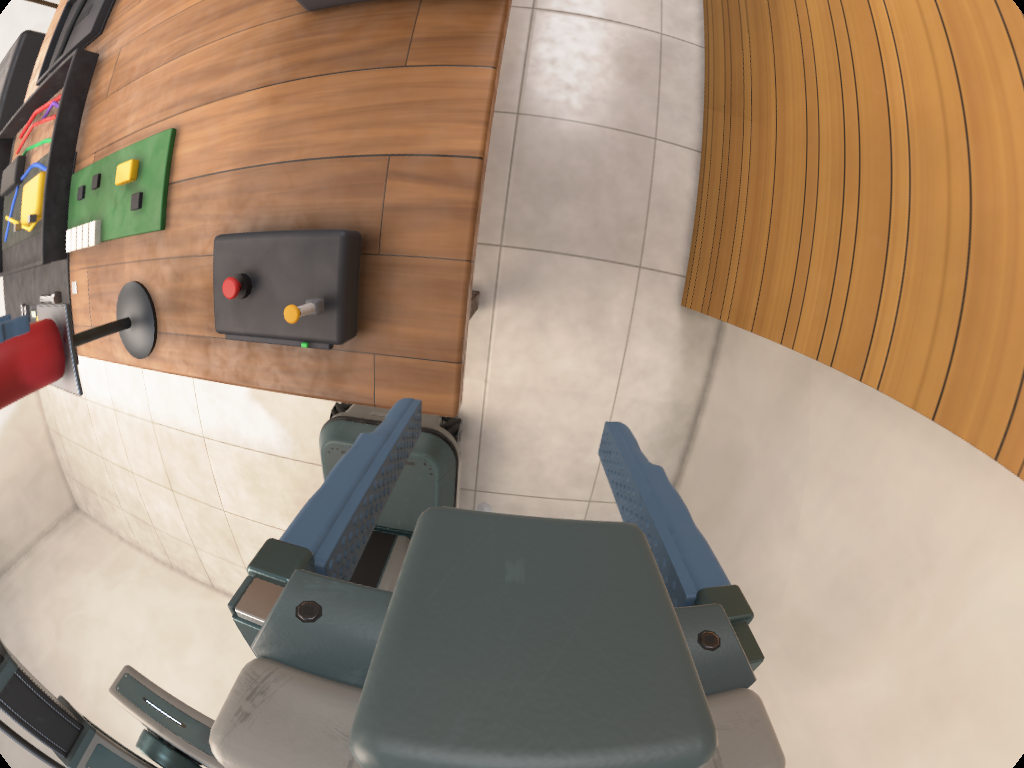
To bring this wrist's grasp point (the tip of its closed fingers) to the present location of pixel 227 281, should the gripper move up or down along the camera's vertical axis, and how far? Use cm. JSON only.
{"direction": "up", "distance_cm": 14.5}

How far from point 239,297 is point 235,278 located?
29mm

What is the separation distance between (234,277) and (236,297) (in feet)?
0.09

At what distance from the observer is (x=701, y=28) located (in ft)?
2.71

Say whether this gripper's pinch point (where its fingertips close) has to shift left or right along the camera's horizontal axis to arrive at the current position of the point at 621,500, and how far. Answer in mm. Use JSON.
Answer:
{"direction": "right", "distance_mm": 39}

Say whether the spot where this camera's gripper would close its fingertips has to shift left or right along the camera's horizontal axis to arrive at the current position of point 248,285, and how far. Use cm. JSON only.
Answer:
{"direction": "left", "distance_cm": 33.1}

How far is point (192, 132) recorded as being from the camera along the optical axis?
1.181 ft

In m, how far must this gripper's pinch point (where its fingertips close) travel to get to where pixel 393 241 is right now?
0.36

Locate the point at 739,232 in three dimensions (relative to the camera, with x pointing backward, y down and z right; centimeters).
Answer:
(-81.8, -39.6, 59.5)

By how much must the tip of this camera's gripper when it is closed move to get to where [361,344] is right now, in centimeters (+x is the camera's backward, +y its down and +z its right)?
(-31.0, -7.2, -20.0)

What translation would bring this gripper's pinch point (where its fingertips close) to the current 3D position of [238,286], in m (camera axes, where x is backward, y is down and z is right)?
(-0.204, -0.138, -0.334)

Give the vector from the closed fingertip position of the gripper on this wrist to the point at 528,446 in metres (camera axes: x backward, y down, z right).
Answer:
(-1.196, 0.207, 0.060)

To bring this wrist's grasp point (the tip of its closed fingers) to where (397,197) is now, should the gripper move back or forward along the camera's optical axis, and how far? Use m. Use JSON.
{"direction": "forward", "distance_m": 0.247}

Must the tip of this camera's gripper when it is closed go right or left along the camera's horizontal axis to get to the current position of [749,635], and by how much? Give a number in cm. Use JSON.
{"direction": "right", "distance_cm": 5.2}

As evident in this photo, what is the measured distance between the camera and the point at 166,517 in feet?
5.31

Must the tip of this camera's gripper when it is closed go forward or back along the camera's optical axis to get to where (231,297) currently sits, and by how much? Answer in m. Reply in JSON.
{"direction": "forward", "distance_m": 0.204}

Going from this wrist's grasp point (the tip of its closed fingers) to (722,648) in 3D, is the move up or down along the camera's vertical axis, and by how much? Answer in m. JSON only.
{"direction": "down", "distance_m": 0.026}

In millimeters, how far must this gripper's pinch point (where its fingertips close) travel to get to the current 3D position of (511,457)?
1238

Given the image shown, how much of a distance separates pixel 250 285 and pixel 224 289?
36mm

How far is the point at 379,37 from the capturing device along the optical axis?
33.5cm
